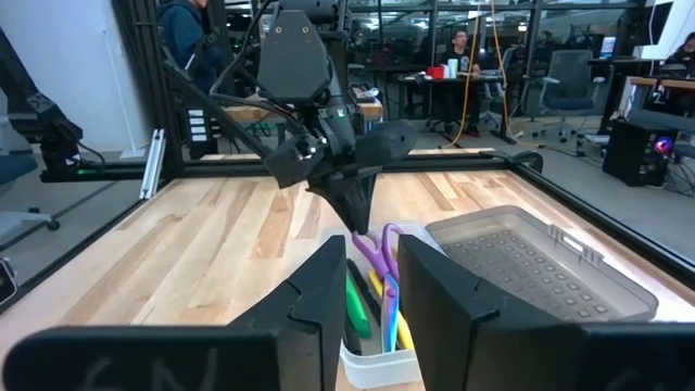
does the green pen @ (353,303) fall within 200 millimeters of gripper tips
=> nope
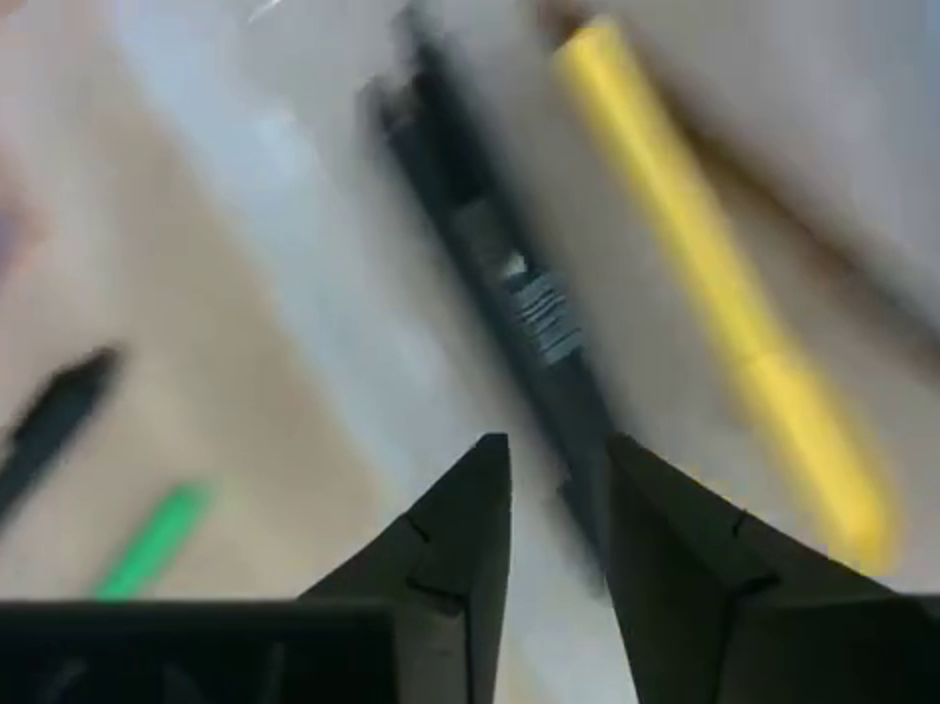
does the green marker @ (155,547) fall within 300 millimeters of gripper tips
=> yep
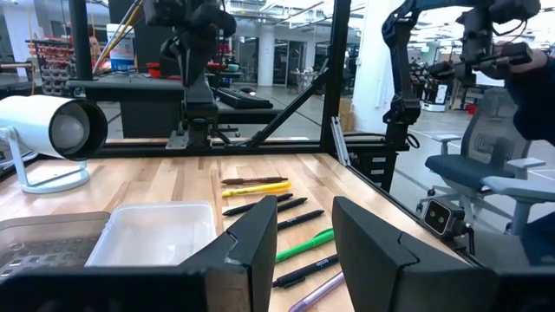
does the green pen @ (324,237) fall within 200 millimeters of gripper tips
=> nope
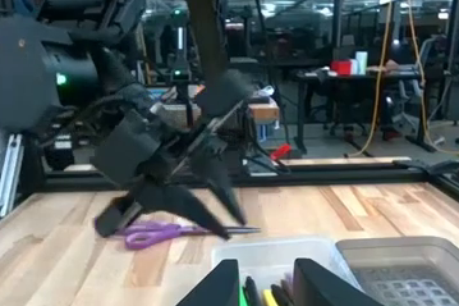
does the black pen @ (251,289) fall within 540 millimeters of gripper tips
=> yep
